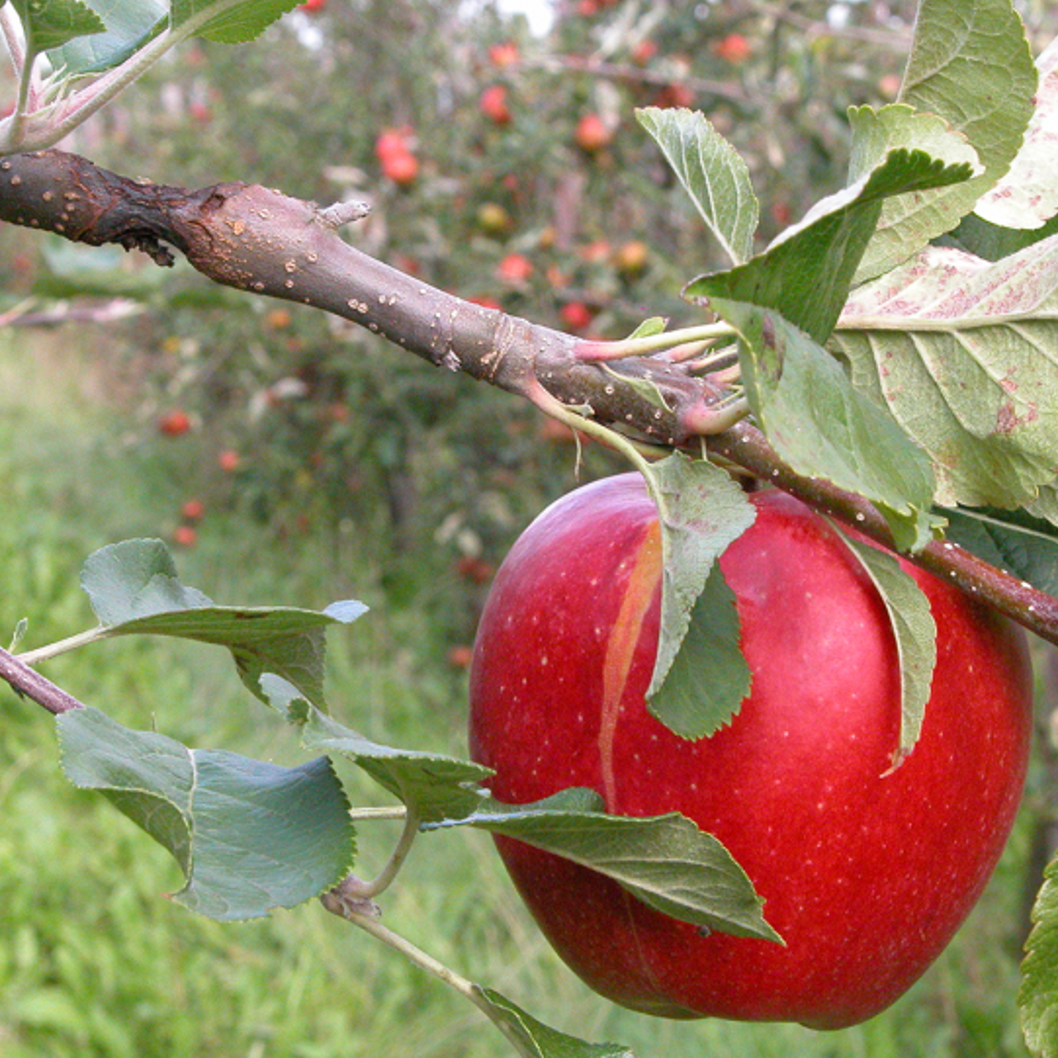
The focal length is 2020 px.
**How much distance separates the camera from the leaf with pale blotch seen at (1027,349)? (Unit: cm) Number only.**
28.1

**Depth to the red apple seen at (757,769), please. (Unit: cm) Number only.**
30.6

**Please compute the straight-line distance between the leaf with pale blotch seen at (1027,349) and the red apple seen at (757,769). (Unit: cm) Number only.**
7.5

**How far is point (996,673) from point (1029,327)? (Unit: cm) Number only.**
6.4

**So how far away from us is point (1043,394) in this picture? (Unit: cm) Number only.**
28.1

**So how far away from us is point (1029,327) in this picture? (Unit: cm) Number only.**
28.0

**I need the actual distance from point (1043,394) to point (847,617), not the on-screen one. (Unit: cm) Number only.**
4.7

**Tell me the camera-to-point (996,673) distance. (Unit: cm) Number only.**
31.9

